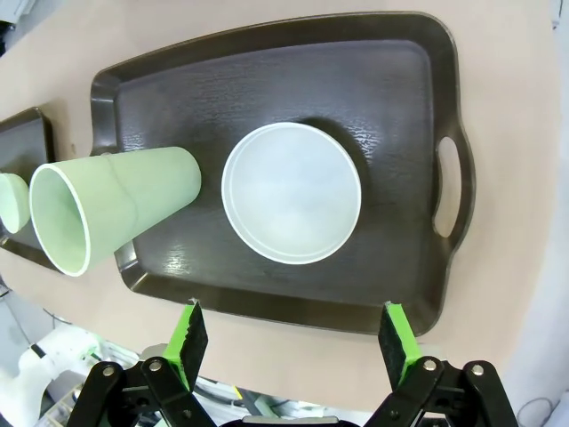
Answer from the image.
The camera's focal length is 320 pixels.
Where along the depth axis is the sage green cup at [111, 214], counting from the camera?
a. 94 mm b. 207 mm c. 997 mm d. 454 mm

b

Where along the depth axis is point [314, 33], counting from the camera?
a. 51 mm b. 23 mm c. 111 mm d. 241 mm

d

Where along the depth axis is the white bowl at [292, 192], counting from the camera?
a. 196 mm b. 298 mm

b

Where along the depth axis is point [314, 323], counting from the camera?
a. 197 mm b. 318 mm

b

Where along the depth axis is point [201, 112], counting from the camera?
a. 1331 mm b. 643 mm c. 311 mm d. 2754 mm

c

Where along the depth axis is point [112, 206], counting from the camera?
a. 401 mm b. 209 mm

b

